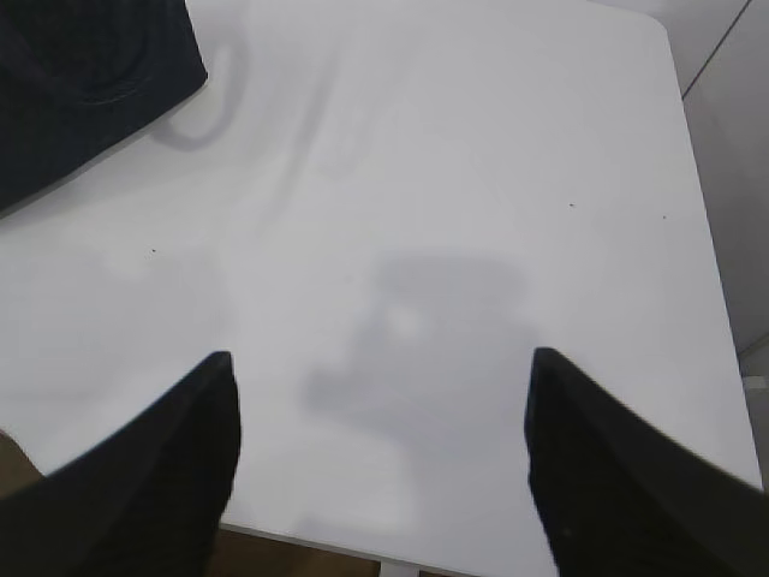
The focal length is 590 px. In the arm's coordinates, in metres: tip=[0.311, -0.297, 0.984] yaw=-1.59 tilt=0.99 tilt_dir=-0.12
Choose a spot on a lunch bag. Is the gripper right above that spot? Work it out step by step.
Lunch bag: pixel (84, 84)
Spot straight below the gripper: (306, 541)
Gap right in the picture ≈ -0.149 m
Gap up in the picture ≈ 0.238 m
Picture right, in the arm's axes = (cos(yaw), sin(yaw)) = (cos(-1.59), sin(-1.59)) = (-0.019, -1.000)
Picture up, in the arm's axes = (-sin(yaw), cos(yaw)) = (1.000, -0.019)
Move = gap right · picture right + gap up · picture up = -0.149 · (-0.019, -1.000) + 0.238 · (1.000, -0.019) = (0.241, 0.144) m
Goal = tip + move = (0.311, -0.297) + (0.241, 0.144) = (0.552, -0.153) m
Distance to move = √(0.241² + 0.144²) = 0.281 m
Lined up (within 0.02 m)? 0.281 ≥ 0.02, so no
